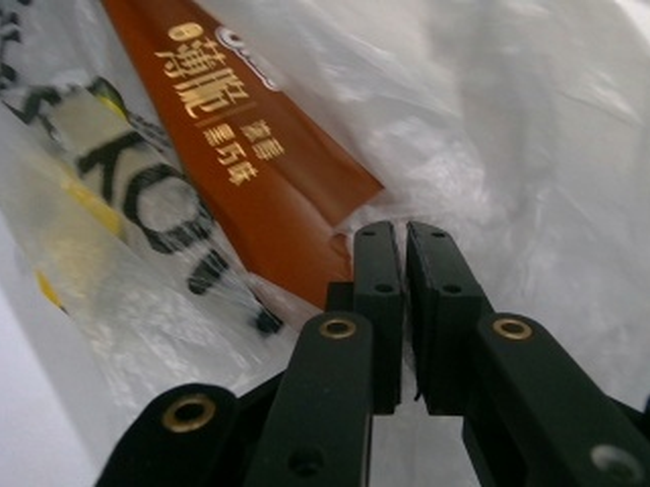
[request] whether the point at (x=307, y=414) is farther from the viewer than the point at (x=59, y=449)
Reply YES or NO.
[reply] NO
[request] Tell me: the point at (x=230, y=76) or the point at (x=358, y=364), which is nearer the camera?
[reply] the point at (x=358, y=364)
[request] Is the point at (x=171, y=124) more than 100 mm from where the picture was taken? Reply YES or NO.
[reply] YES
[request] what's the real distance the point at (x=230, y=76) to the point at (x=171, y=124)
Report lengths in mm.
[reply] 31 mm
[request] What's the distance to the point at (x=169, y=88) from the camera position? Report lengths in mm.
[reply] 151 mm
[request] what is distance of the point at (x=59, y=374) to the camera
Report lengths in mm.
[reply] 161 mm
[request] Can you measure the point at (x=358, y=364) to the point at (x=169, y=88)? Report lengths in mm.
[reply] 125 mm
